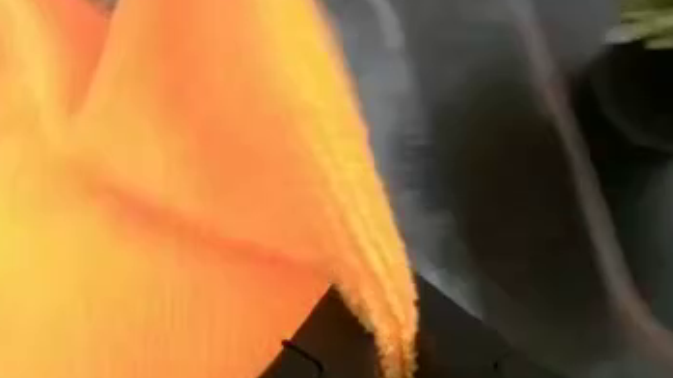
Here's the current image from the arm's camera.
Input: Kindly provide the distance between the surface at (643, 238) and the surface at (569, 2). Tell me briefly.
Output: Going straight from the surface at (643, 238) to the surface at (569, 2) covers 12.8 centimeters.
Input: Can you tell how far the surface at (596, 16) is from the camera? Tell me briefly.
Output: From where the picture was taken, the surface at (596, 16) is about 33.3 centimeters away.
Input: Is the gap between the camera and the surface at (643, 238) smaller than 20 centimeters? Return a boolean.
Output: False
